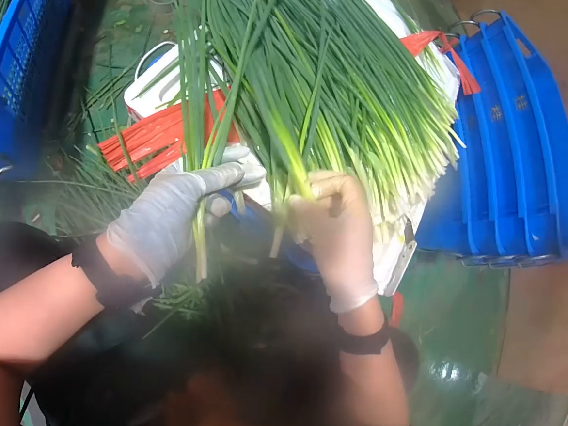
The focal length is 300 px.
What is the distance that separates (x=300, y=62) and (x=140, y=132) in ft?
0.752

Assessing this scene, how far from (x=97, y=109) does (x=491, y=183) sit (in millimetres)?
968

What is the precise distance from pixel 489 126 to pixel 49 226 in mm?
1072

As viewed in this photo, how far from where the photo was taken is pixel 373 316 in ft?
0.855

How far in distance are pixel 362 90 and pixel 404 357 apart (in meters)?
0.365

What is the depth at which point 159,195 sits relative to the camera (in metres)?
0.226

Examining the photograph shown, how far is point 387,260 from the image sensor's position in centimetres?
41.9

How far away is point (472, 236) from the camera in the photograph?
602mm

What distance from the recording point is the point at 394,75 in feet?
1.603

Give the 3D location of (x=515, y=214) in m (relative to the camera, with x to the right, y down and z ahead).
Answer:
(0.497, 0.001, 0.493)

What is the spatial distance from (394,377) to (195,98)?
353 millimetres

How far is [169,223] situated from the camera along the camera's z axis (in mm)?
221

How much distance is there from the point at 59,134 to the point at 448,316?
4.444ft

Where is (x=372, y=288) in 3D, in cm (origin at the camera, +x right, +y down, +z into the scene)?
(8.4, 7.0, 26.6)

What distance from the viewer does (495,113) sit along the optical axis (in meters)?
0.550

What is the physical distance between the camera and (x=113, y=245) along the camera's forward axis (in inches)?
7.95

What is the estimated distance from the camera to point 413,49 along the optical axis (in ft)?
1.817

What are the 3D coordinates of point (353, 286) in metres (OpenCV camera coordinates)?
(0.063, 0.064, 0.254)
